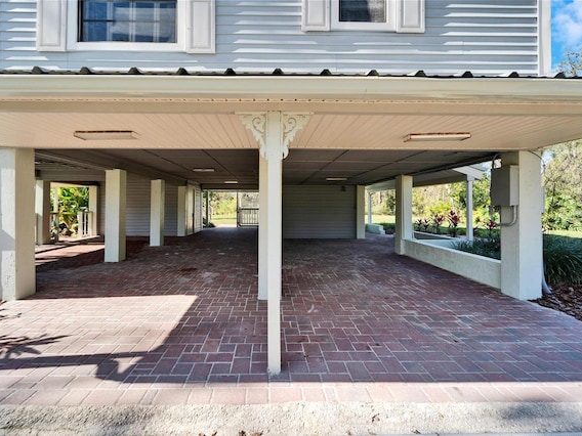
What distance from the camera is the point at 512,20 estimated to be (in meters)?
4.91

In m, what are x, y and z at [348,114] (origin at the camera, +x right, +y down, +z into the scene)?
(0.53, -0.96, 2.71)

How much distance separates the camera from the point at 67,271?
6040 millimetres

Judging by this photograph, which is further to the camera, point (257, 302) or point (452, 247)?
point (452, 247)

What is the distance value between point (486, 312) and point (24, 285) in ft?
22.5

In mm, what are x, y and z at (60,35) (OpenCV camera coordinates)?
(-3589, -2849, 4353)

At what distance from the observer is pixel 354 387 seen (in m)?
2.37

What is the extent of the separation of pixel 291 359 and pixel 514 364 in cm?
205

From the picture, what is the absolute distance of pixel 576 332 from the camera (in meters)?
3.51

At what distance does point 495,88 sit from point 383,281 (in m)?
4.01

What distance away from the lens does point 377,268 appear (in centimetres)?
692

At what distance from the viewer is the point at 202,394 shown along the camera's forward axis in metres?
2.22

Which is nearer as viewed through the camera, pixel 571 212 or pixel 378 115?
pixel 378 115

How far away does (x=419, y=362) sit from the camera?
2754mm

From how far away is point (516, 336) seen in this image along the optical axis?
3.39 metres

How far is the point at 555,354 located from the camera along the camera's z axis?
2.98 metres

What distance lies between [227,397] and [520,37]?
6.60 meters

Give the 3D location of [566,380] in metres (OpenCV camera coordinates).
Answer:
(2.29, 1.36, 2.55)

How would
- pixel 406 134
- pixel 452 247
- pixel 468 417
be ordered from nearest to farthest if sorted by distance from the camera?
pixel 468 417 < pixel 406 134 < pixel 452 247

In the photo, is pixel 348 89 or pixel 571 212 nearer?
pixel 348 89

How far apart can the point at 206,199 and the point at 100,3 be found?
15.4 metres

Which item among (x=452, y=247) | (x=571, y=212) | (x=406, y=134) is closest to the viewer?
(x=406, y=134)

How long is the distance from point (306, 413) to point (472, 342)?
2.15 m
